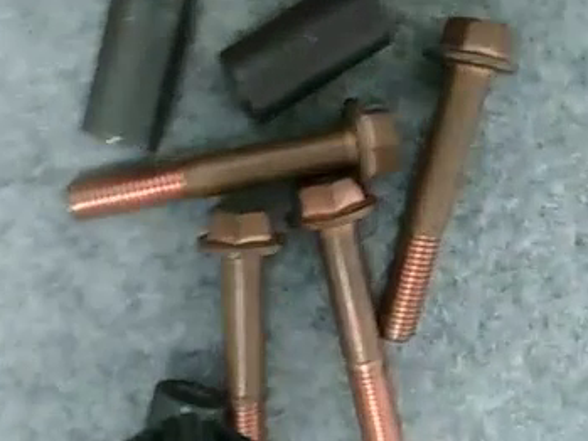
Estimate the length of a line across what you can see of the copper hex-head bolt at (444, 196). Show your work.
Real size ≈ 7.1 cm
Endpoints: (415, 328), (485, 20)
Apparent size = √((485 - 415)² + (328 - 20)²) = 316 px
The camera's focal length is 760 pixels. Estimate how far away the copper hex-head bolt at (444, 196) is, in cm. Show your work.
Depth = focal length · real size / apparent size = 760 · 7.1 / 316 = 17.1 cm
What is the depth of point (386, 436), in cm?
19.2
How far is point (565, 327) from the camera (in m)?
0.197
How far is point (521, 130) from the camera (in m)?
0.184
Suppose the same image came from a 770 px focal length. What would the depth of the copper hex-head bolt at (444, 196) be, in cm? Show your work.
Depth = focal length · real size / apparent size = 770 · 7.1 / 316 = 17.3 cm
